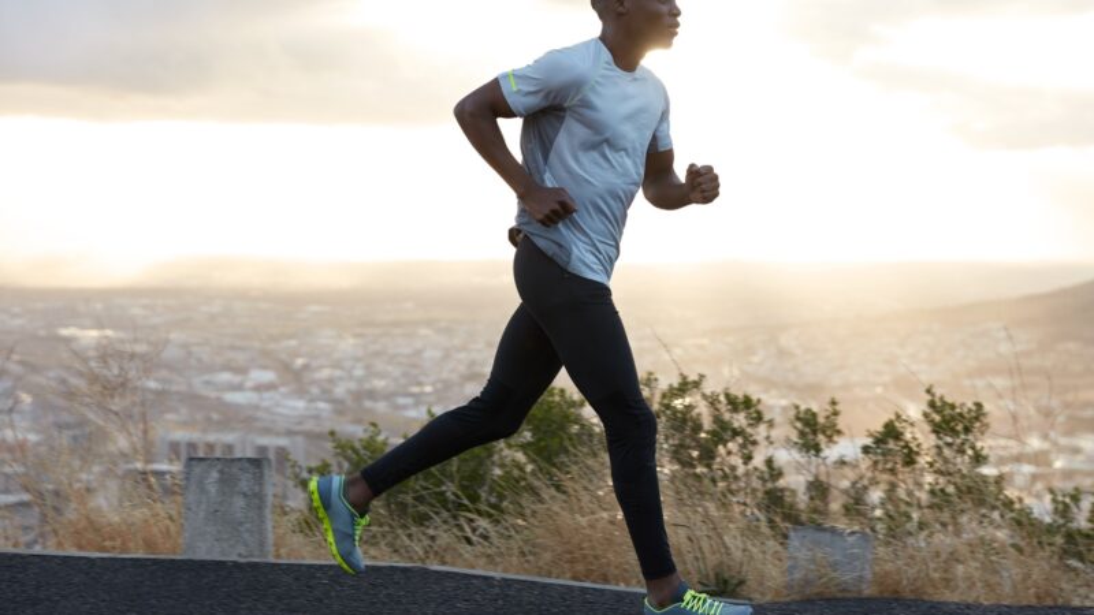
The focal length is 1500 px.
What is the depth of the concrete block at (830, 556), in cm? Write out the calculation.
Edges: (786, 559), (873, 559)
Physical size ≈ 30.6 cm
Size in the image = 873 - 786 = 87 px
Distance from the camera = focal length × physical size / size in the image = 1500 × 30.6 / 87 = 527.6 cm
